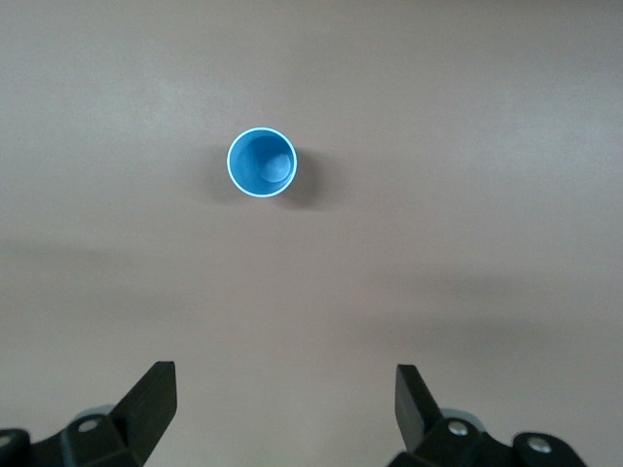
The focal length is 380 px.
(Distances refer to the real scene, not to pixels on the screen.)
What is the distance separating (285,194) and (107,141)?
263 mm

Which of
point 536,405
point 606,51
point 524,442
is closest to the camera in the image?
point 524,442

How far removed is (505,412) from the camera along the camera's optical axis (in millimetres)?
578

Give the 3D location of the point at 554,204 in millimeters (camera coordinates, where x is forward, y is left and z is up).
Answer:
(527, -339, 43)

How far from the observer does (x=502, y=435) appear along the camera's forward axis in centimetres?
58.4

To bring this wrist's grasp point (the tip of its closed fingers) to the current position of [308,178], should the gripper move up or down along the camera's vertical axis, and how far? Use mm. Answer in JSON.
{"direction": "up", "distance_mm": 139}

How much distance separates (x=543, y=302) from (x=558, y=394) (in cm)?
15.2

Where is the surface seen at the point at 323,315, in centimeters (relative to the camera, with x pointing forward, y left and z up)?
(56.2, -1.4, -12.0)

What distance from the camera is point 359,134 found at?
0.519m

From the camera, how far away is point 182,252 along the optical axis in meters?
0.552

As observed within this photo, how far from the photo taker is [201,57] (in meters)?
0.508

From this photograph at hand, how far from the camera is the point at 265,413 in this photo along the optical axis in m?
0.590

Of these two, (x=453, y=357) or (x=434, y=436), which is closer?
(x=434, y=436)

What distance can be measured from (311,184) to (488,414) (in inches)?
17.64

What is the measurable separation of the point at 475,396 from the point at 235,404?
0.373 metres

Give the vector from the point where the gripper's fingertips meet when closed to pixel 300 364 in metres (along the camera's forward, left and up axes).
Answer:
(0.411, 0.010, -0.138)

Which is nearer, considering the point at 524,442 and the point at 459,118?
the point at 524,442

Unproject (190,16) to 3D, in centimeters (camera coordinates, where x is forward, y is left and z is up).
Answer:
(50.0, 16.6, 29.3)

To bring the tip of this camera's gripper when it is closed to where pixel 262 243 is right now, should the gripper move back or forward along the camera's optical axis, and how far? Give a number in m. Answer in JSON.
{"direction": "forward", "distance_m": 0.383}

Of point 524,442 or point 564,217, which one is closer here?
point 524,442

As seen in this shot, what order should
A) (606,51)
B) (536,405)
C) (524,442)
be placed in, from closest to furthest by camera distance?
(524,442), (606,51), (536,405)

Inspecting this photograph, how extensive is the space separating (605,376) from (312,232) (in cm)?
49.4

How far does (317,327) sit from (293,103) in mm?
324

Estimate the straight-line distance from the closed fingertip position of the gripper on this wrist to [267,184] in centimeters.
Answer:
37.1

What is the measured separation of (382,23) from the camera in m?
0.495

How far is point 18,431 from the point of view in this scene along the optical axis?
0.355 ft

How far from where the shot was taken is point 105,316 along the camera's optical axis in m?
0.571
